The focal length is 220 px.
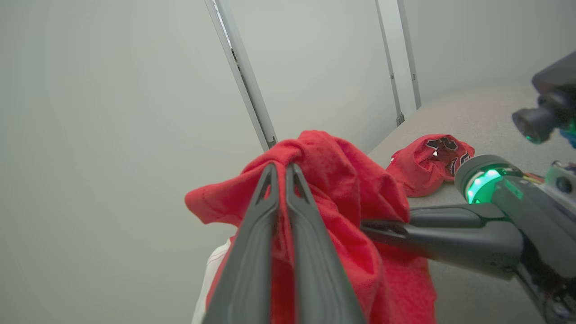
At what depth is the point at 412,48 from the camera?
122.5cm

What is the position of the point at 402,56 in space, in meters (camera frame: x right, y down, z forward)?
(0.692, -0.593, 1.304)

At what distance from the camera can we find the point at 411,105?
140.8cm

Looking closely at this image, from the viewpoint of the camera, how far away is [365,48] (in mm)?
1203

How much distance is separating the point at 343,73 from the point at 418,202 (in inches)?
31.87

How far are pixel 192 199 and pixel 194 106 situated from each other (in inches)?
21.64

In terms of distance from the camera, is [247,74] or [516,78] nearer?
[247,74]

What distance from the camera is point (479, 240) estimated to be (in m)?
0.105

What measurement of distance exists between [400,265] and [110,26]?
2.260 feet

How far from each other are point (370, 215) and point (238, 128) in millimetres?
625

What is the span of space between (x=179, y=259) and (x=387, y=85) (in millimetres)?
1426

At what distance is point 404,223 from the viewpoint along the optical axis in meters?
0.124

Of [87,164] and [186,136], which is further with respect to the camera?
[186,136]

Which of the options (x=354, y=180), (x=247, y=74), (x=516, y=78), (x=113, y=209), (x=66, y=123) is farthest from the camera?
(x=516, y=78)

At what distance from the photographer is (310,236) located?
0.212 ft

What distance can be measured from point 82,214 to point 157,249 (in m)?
0.188

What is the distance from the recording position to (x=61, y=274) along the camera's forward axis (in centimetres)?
43.0

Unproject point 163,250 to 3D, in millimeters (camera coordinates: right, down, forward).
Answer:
(-327, 251, 564)

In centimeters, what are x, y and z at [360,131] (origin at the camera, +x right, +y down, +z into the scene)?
(39.6, -13.1, 119.3)

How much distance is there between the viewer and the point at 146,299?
53.9 cm

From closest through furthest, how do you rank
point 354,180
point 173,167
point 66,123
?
point 354,180, point 66,123, point 173,167

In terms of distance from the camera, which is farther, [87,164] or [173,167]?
[173,167]

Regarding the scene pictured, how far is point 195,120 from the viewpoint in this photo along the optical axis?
61.6cm
